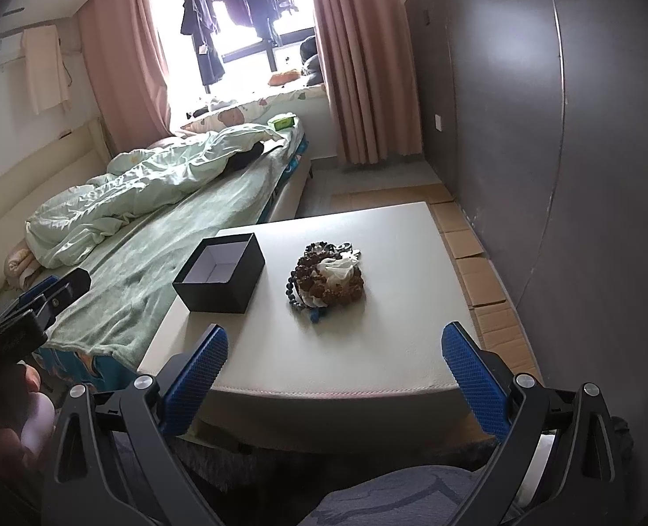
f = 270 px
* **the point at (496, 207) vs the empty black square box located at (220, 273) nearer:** the empty black square box located at (220, 273)
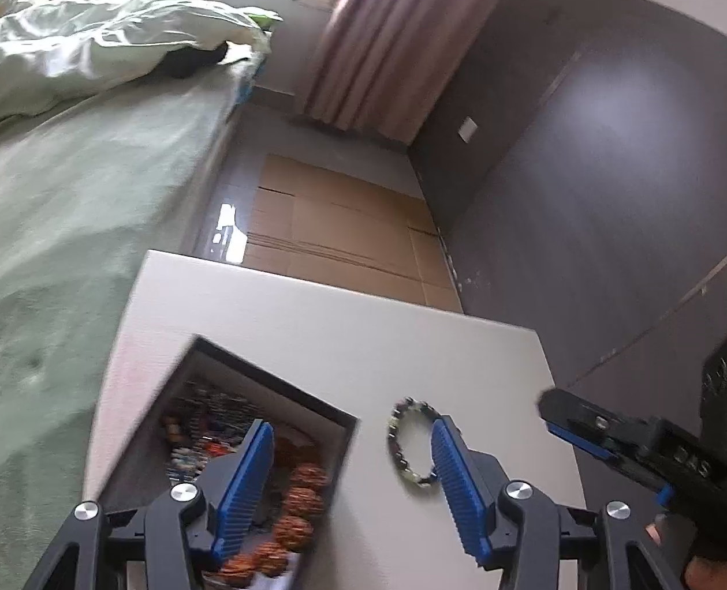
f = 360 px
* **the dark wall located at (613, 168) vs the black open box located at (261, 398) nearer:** the black open box
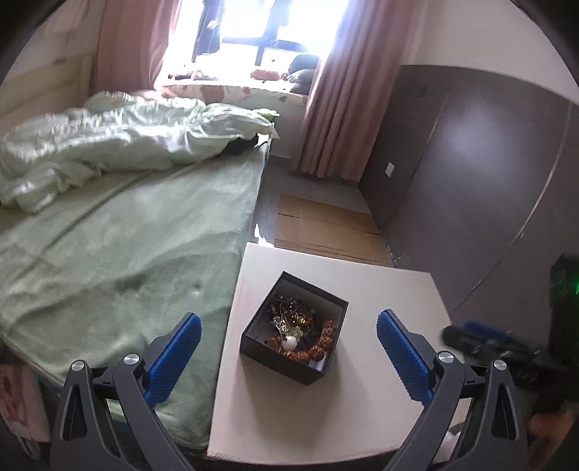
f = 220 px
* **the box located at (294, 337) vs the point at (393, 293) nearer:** the box located at (294, 337)
